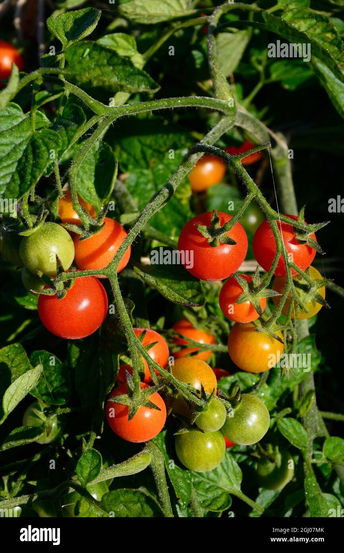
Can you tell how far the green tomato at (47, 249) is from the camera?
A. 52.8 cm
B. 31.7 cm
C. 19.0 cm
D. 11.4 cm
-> B
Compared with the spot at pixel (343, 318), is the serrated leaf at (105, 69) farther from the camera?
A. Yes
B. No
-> B
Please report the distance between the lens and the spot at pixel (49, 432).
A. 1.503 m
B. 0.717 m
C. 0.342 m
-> C
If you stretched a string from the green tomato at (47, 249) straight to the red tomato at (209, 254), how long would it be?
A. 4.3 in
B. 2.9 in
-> B
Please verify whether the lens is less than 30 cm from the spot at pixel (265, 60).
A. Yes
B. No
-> B
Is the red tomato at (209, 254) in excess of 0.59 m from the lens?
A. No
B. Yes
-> A
